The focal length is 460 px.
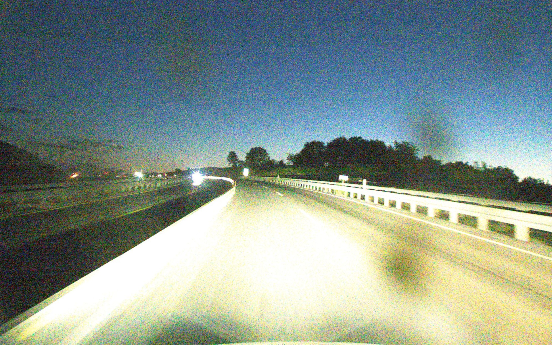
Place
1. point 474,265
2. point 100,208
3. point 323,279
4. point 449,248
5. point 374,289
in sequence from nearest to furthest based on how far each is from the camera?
point 374,289 < point 323,279 < point 474,265 < point 449,248 < point 100,208

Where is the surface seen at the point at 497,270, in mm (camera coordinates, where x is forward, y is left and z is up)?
(7378, -3455, -1532)

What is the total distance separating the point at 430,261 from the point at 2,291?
6607 mm

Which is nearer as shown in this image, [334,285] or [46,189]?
[334,285]

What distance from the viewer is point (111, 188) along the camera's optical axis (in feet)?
89.3

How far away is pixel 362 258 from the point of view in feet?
27.8

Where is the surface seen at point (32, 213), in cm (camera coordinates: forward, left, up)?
(1653, 882, -147)

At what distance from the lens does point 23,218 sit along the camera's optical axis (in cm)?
1444

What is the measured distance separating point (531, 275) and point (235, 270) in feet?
15.1

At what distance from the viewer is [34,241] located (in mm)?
9898

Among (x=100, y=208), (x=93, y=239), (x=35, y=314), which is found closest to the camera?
(x=35, y=314)

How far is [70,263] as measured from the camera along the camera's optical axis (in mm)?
7618

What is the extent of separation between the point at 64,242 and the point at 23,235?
6.03ft

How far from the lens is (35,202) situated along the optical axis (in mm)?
20332

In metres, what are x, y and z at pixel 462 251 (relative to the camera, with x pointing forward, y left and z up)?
(9.29, -3.64, -1.55)

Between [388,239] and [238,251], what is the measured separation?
3.69 metres

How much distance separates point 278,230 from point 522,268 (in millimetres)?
6204

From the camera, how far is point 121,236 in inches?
425

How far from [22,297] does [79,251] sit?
10.3 ft

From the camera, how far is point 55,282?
6.36 metres

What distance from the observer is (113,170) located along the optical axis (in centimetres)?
3066

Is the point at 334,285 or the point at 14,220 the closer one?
the point at 334,285

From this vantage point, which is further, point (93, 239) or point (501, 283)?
point (93, 239)
